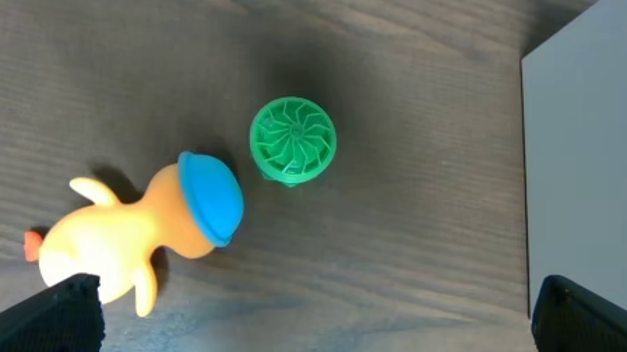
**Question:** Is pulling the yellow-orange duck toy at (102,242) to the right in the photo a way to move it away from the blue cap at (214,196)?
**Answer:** No

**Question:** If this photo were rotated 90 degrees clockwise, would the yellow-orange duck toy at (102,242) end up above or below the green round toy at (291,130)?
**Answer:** Above

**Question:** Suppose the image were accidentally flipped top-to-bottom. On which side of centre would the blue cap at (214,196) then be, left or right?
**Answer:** Left

